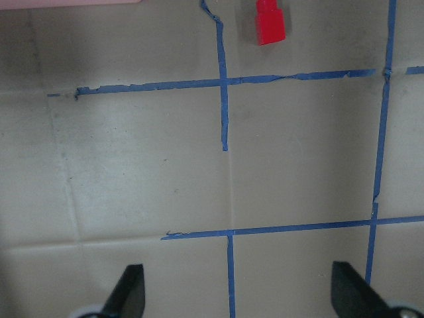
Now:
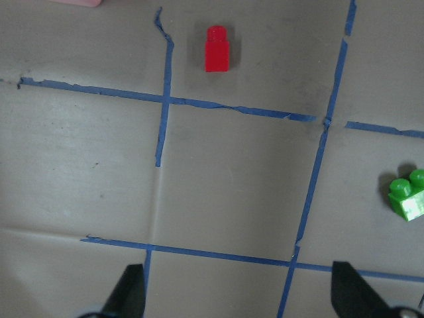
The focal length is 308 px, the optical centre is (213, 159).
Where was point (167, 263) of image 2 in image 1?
[249, 245]
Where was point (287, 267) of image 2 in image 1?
[369, 226]
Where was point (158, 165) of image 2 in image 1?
[226, 150]
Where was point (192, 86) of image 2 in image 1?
[247, 63]
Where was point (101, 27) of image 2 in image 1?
[148, 22]
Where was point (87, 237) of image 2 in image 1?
[167, 235]
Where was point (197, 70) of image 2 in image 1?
[250, 46]
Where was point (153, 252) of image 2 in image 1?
[234, 236]
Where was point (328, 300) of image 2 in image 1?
[412, 251]
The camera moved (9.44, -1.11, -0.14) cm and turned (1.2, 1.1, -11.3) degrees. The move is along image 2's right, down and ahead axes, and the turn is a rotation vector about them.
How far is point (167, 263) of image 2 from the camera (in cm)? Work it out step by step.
In image 1: (249, 245)
Lens distortion: small
Without the rotation = (249, 245) rotated by (-1.2, -1.1, 11.3) degrees = (225, 257)
Shift in x = 225 − 167 = 58 px
Pixels from centre = 225 − 213 = 12 px
Depth = (focal length × move right − pixels from centre × move ahead) ÷ shift = (308 × 9.44 − 12 × (-0.14)) ÷ 58 = (2907.52 − (-1.68)) ÷ 58 = 2909.2 ÷ 58 = 50.2 cm
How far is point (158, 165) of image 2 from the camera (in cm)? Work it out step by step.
In image 1: (226, 150)
Lens distortion: small
Without the rotation = (226, 150) rotated by (-1.2, -1.1, 11.3) degrees = (221, 159)
Shift in x = 221 − 158 = 63 px
Pixels from centre = 221 − 213 = 8 px
Depth = (focal length × move right − pixels from centre × move ahead) ÷ shift = (308 × 9.44 − 8 × (-0.14)) ÷ 63 = (2907.52 − (-1.12)) ÷ 63 = 2908.64 ÷ 63 = 46.2 cm
